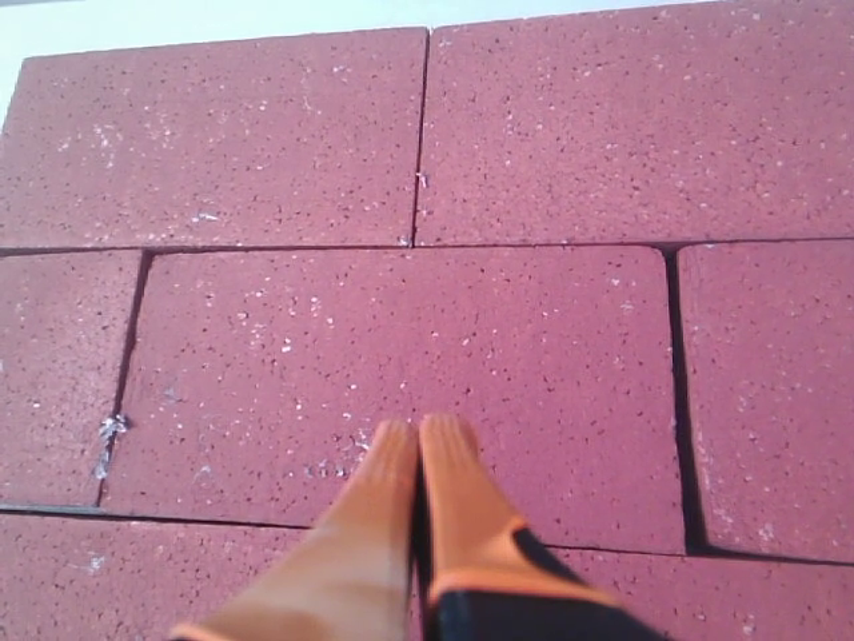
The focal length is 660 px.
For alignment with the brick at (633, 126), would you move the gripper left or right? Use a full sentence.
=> The brick at (633, 126) is positioned to the gripper's right.
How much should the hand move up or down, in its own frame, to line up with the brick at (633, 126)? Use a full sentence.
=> The up/down move of the end effector in its own frame that lines it up with the brick at (633, 126) is 39 mm up.
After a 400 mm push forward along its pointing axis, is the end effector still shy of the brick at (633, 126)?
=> No.
